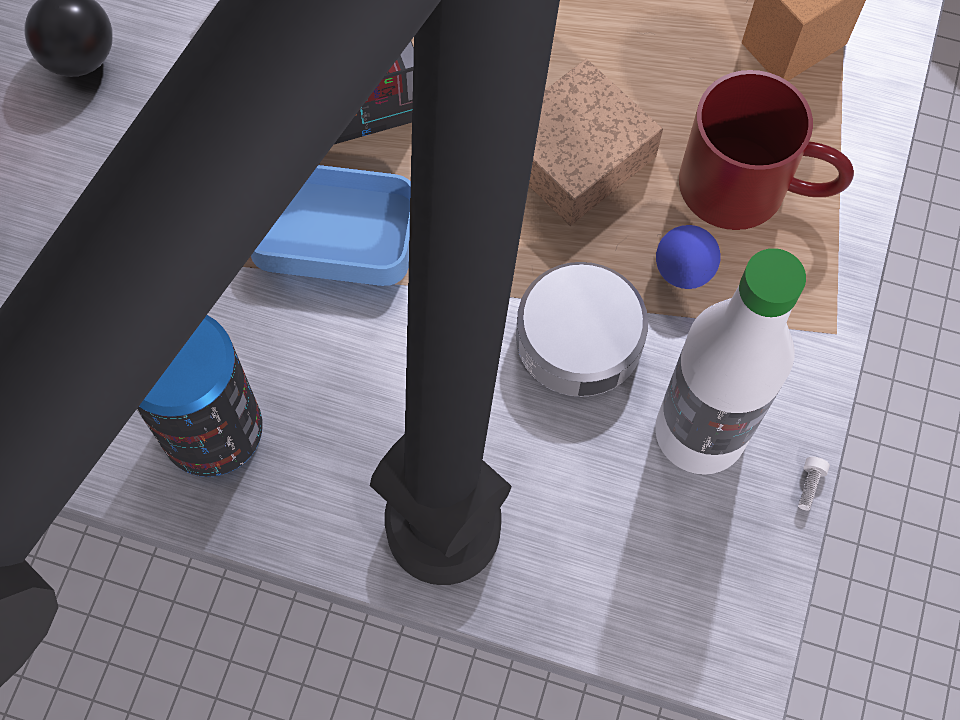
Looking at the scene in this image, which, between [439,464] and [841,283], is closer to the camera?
[439,464]

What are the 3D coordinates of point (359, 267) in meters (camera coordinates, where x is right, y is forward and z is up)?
(-0.080, 0.893, 0.061)

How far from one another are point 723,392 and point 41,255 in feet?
1.56

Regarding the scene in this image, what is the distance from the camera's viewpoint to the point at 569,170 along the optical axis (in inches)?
35.68

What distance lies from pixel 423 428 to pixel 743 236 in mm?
376

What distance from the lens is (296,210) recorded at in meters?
0.93

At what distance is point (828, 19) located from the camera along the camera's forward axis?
3.052 feet

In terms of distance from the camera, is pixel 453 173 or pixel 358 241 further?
pixel 358 241

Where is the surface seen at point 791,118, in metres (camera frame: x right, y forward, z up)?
(0.208, 0.901, 0.161)

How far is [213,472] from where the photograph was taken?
2.797 ft

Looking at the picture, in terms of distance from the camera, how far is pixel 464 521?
730 mm

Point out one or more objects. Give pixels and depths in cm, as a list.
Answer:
- tray [342,229]: 92.8 cm
- bottle [731,367]: 72.3 cm

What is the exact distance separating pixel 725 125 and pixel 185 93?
68.0cm

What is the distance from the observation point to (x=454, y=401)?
0.60 meters

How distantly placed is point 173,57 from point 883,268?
0.53m

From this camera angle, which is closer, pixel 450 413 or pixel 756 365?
pixel 450 413

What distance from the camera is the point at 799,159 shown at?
873 mm

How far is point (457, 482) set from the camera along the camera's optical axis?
0.70 m
